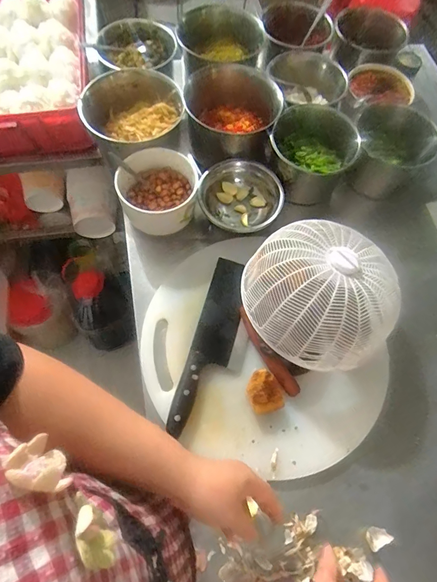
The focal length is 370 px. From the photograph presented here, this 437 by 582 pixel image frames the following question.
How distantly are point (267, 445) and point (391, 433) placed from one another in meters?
0.20

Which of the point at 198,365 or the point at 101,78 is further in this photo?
the point at 101,78

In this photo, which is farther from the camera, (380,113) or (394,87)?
(394,87)

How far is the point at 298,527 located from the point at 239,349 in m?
0.25

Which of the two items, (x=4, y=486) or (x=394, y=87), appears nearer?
(x=4, y=486)

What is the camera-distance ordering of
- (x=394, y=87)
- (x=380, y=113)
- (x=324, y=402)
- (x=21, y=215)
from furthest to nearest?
1. (x=21, y=215)
2. (x=394, y=87)
3. (x=380, y=113)
4. (x=324, y=402)

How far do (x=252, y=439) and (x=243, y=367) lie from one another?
0.345ft

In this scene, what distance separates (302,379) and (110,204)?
0.72 m

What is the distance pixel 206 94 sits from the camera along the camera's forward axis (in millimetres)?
736

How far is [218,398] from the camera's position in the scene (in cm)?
55.7

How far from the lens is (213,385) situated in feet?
1.84

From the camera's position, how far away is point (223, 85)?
72.6cm

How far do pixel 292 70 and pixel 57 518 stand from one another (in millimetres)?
803

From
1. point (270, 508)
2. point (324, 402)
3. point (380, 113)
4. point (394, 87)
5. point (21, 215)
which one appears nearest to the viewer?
point (270, 508)

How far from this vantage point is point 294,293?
50.1 cm

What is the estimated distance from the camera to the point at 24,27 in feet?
2.83

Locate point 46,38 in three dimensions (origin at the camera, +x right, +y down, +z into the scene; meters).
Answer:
(-0.397, -0.584, 0.862)

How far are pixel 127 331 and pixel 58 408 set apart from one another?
3.228ft

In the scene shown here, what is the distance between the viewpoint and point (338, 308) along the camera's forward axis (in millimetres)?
493

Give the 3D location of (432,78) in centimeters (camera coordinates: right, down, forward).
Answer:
(50.7, -50.4, 88.5)

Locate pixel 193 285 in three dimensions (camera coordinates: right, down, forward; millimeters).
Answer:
(-43, -9, 636)

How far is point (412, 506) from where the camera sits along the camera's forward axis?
1.755 feet

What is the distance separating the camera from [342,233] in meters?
0.58
